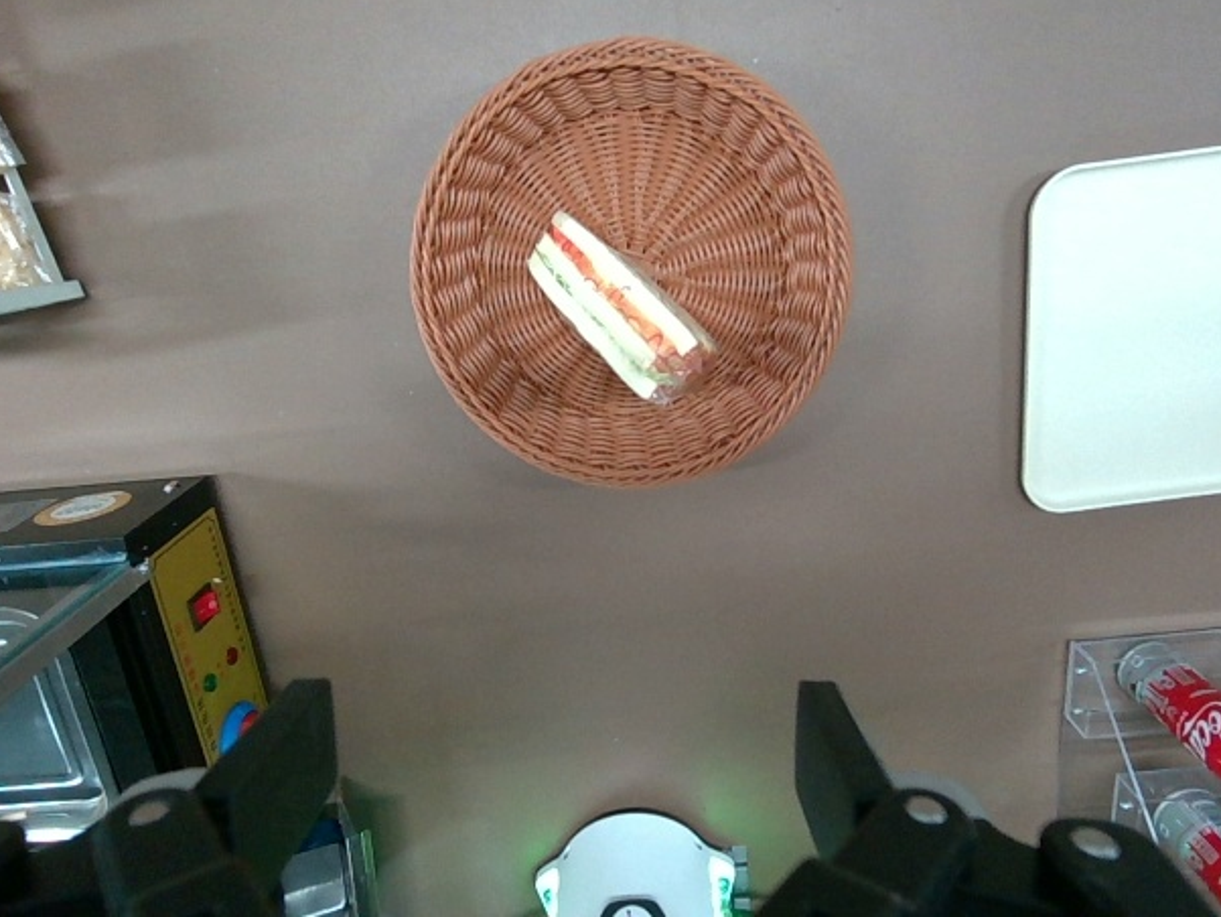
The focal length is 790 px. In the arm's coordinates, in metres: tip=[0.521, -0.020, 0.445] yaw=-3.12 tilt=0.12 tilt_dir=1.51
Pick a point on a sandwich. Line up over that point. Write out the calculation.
Sandwich: at (619, 307)
Going straight down, the gripper lands at: (611, 372)
Offset right in the picture ≈ 0.005 m
Offset up in the picture ≈ 0.037 m
Picture right, in the arm's axes = (cos(yaw), sin(yaw)) = (cos(-3.12), sin(-3.12)) = (-1.000, -0.022)
Picture up, in the arm's axes = (-sin(yaw), cos(yaw)) = (0.022, -1.000)
Move = offset right · picture right + offset up · picture up = 0.005 · (-1.000, -0.022) + 0.037 · (0.022, -1.000) = (-0.004, -0.037) m
New position = tip + move = (0.521, -0.020) + (-0.004, -0.037) = (0.517, -0.057) m
Length of the move = √((-0.004)² + (-0.037)²) = 0.037 m
Lined up to begin with (within 0.02 m)? 0.037 ≥ 0.02, so no
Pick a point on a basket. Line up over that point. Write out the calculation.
Basket: at (757, 145)
Going straight down, the gripper lands at: (611, 372)
Offset right in the picture ≈ 0.097 m
Offset up in the picture ≈ 0.135 m
Picture right, in the arm's axes = (cos(yaw), sin(yaw)) = (cos(-3.12), sin(-3.12)) = (-1.000, -0.022)
Picture up, in the arm's axes = (-sin(yaw), cos(yaw)) = (0.022, -1.000)
Move = offset right · picture right + offset up · picture up = 0.097 · (-1.000, -0.022) + 0.135 · (0.022, -1.000) = (-0.094, -0.137) m
New position = tip + move = (0.521, -0.020) + (-0.094, -0.137) = (0.427, -0.157) m
Length of the move = √((-0.094)² + (-0.137)²) = 0.166 m
Lined up to begin with (within 0.02 m)? 0.166 ≥ 0.02, so no
